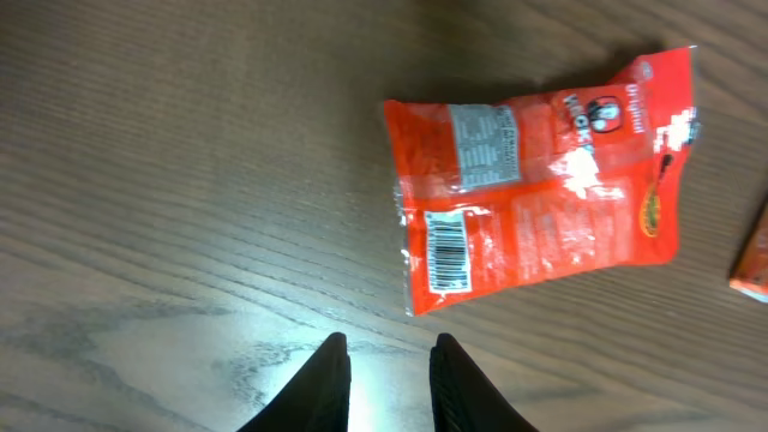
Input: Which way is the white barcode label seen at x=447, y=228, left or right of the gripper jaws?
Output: Right, that's it.
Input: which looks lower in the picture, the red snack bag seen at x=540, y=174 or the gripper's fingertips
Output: The gripper's fingertips are lower in the picture.
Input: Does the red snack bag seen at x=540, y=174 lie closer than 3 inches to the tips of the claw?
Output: No.
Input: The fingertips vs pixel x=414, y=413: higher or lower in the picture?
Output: In the picture, the fingertips appear higher than pixel x=414, y=413.
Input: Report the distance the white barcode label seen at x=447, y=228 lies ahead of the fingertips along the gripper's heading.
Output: Roughly 4.0 inches.
